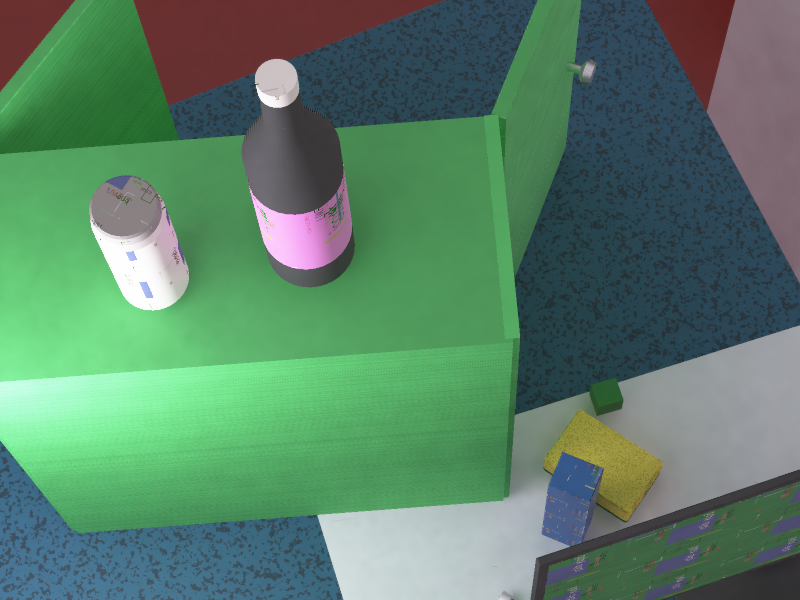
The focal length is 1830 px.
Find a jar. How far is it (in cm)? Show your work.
Pixel: (139, 242)
Opposite edges: (106, 258), (172, 226)
Apparent size = √((172 − 106)² + (258 − 226)²) = 73 px
Actual size ≈ 5.8 cm
Depth = focal length × actual size / apparent size = 1830 × 5.8 / 73 = 145.4 cm
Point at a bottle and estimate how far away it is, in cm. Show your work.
Pixel: (297, 182)
Opposite edges: (249, 184), (342, 160)
Apparent size = √((342 − 249)² + (184 − 160)²) = 96 px
Actual size ≈ 7.3 cm
Depth = focal length × actual size / apparent size = 1830 × 7.3 / 96 = 139.2 cm
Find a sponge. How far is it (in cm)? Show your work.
Pixel: (613, 455)
Opposite edges: (559, 437), (645, 493)
Apparent size = √((645 − 559)² + (493 − 437)²) = 103 px
Actual size ≈ 11.0 cm
Depth = focal length × actual size / apparent size = 1830 × 11.0 / 103 = 195.4 cm
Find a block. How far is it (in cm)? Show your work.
Pixel: (606, 396)
Opposite edges: (601, 382), (611, 411)
Apparent size = √((611 − 601)² + (411 − 382)²) = 31 px
Actual size ≈ 3.5 cm
Depth = focal length × actual size / apparent size = 1830 × 3.5 / 31 = 206.6 cm
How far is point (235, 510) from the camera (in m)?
1.959
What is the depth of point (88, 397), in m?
1.591
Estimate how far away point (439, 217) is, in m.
1.581
